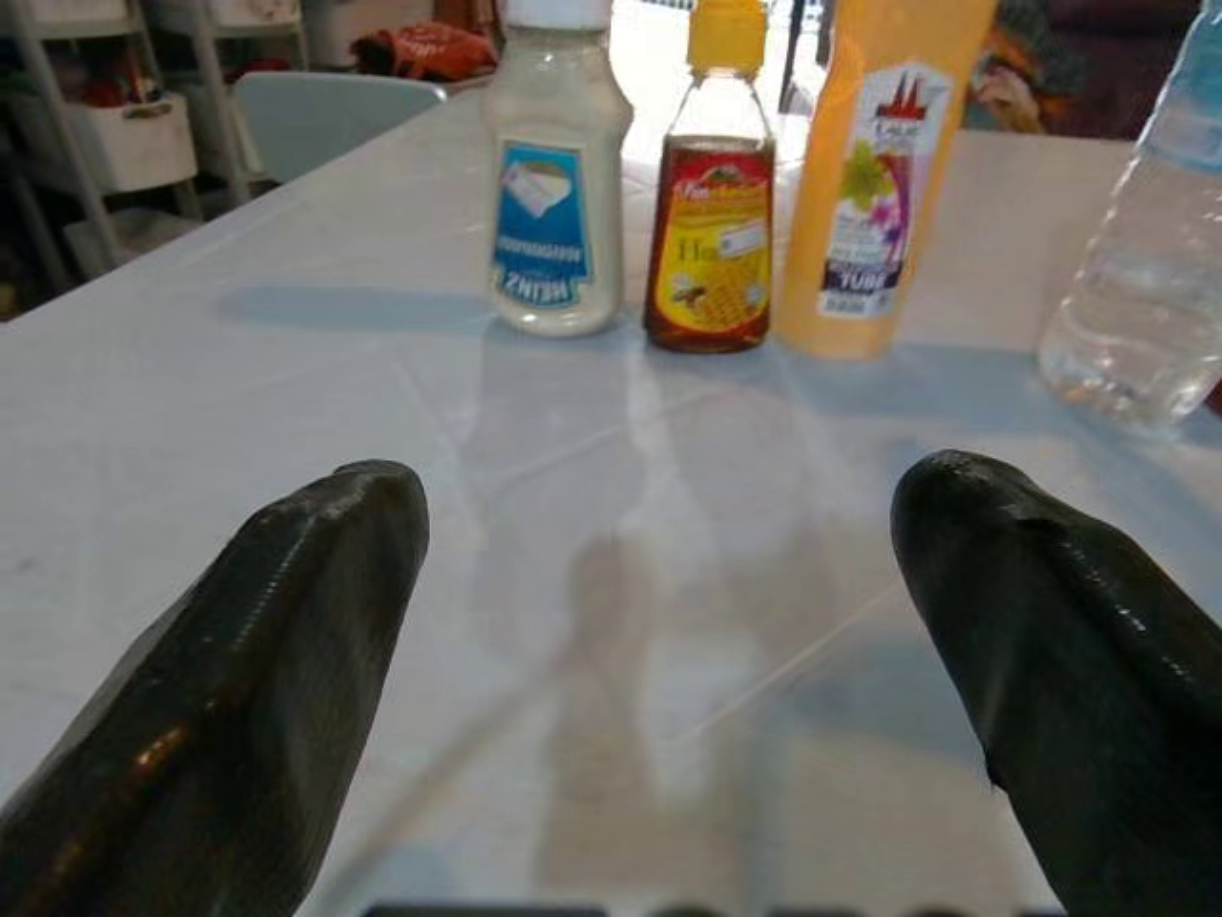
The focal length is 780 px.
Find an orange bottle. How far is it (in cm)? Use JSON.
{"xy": [888, 113], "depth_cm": 27.8}
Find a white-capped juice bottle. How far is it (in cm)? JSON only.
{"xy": [558, 106], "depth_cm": 28.8}
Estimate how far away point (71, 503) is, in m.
0.239
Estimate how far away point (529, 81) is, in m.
0.285
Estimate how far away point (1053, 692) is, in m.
0.071
